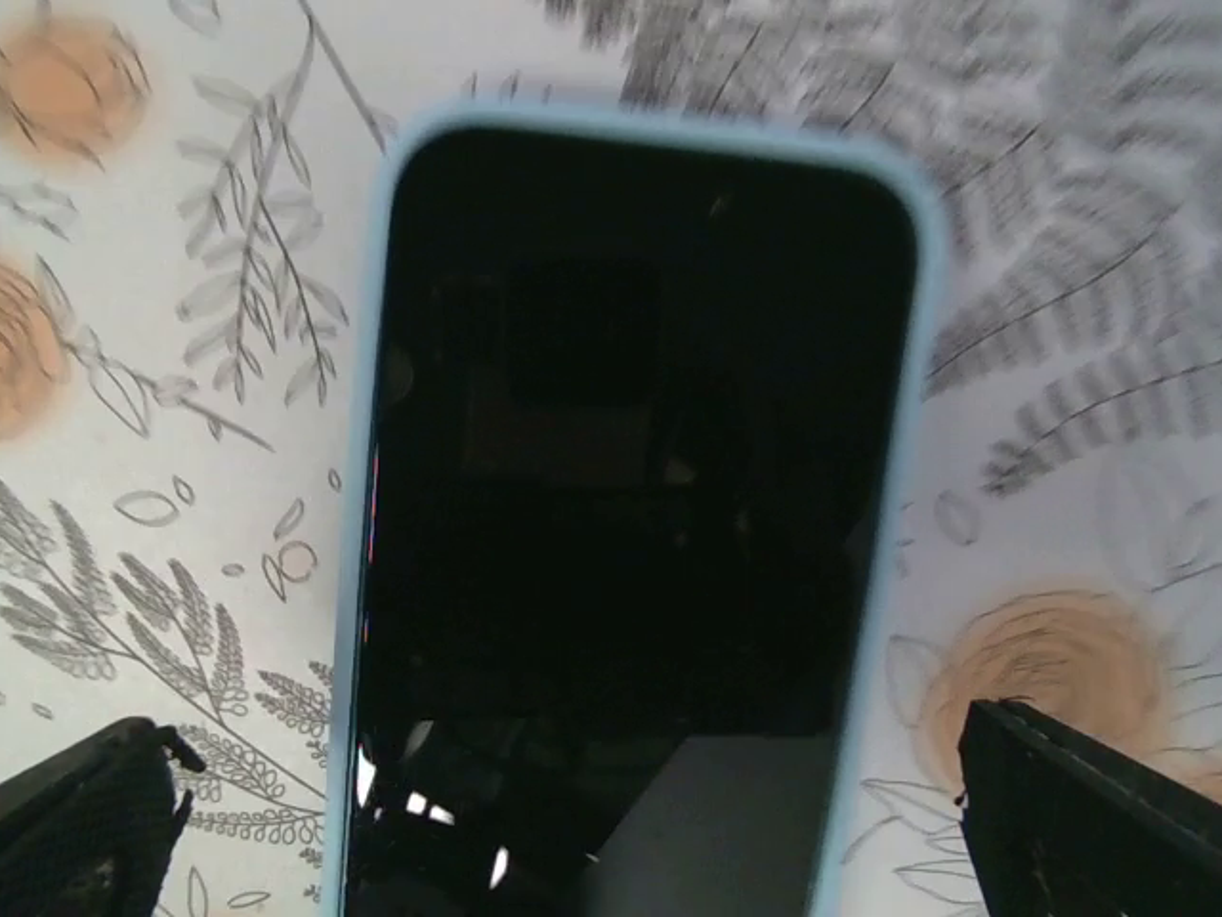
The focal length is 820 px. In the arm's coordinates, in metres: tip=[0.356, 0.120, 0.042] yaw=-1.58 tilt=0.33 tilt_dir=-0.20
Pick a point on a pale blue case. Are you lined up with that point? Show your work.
Pale blue case: at (613, 125)
Where the gripper would land: (565, 662)
Gap right in the picture ≈ 0.007 m
Gap up in the picture ≈ 0.079 m
Picture right, in the arm's axes = (cos(yaw), sin(yaw)) = (cos(-1.58), sin(-1.58)) = (-0.009, -1.000)
Picture up, in the arm's axes = (-sin(yaw), cos(yaw)) = (1.000, -0.009)
Move = gap right × picture right + gap up × picture up = 0.007 × (-0.009, -1.000) + 0.079 × (1.000, -0.009) = (0.079, -0.008) m
Target = tip + move = (0.356, 0.120) + (0.079, -0.008) = (0.435, 0.112) m
Length of the move = √(0.079² + (-0.008)²) = 0.079 m
Lined up (within 0.02 m)? 0.079 ≥ 0.02, so no
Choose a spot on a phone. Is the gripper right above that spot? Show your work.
Phone: at (653, 281)
Where the gripper would land: (565, 662)
Gap right in the picture ≈ 0.013 m
Gap up in the picture ≈ 0.057 m
Picture right, in the arm's axes = (cos(yaw), sin(yaw)) = (cos(-1.58), sin(-1.58)) = (-0.009, -1.000)
Picture up, in the arm's axes = (-sin(yaw), cos(yaw)) = (1.000, -0.009)
Move = gap right × picture right + gap up × picture up = 0.013 × (-0.009, -1.000) + 0.057 × (1.000, -0.009) = (0.057, -0.014) m
Target = tip + move = (0.356, 0.120) + (0.057, -0.014) = (0.413, 0.106) m
Length of the move = √(0.057² + (-0.014)²) = 0.059 m
Lined up (within 0.02 m)? 0.059 ≥ 0.02, so no
